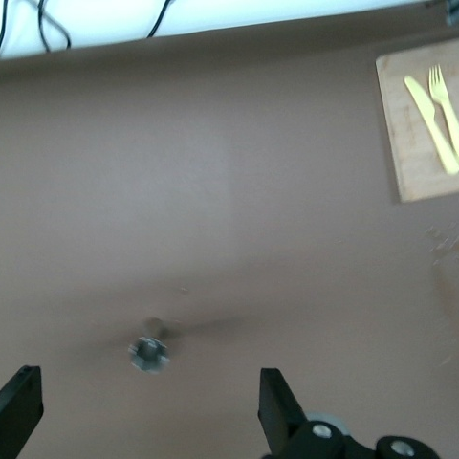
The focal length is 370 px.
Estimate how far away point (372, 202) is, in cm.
60.9
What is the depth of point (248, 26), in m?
0.590
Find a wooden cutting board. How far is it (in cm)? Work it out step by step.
Pixel: (423, 179)
Endpoints: (426, 46), (453, 192)
Apparent size = √((453 - 426)² + (192 - 46)²) = 148 px
Actual size ≈ 23.6 cm
Depth = focal length × actual size / apparent size = 370 × 23.6 / 148 = 59.0 cm
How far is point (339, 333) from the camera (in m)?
0.620
